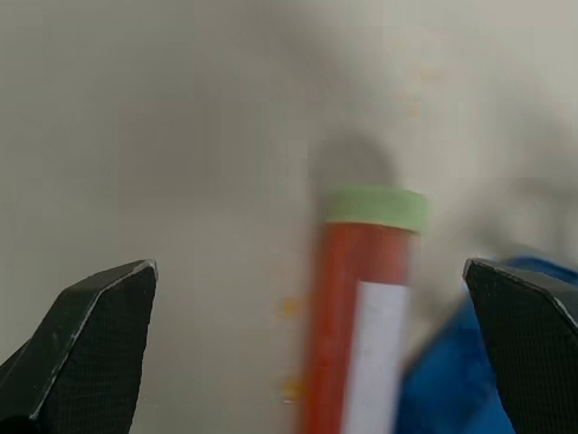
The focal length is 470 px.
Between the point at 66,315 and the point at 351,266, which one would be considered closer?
the point at 66,315

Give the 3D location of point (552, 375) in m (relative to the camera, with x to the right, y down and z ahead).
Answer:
(0.040, 0.024, 0.072)

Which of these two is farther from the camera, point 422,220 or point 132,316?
point 422,220

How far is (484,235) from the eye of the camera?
0.622 ft

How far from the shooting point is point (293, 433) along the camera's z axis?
16.0 cm

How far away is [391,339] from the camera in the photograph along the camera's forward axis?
0.148 m

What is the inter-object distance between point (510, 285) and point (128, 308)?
2.74 inches

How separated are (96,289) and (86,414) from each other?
0.019 m

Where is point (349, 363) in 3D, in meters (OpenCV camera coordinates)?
(0.019, 0.047, 0.146)

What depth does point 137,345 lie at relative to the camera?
87 mm

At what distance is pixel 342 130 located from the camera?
0.578 ft

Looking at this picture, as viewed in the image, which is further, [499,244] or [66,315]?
[499,244]

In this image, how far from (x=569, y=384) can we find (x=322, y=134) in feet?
0.401

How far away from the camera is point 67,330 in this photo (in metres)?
0.064

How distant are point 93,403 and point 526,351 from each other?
0.070m

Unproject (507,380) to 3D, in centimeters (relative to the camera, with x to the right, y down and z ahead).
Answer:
(4.0, 3.0, 8.5)

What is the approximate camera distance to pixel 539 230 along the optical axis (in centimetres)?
19.9

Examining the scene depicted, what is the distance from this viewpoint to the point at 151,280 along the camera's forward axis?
0.099 meters

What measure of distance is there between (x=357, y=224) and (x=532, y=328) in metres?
0.080

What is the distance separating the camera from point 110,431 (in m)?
0.070
